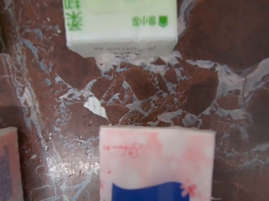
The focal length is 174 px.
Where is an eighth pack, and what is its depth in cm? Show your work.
Position in the image: (156, 159)
Opposite edges: (99, 198), (211, 198)
Size in the image = 211 - 99 = 112 px
Real size ~ 4.3 cm
Distance = focal length * real size / size in the image = 174 * 4.3 / 112 = 6.7 cm
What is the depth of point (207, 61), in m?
0.11
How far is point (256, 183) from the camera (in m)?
0.13
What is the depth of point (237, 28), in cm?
10.9
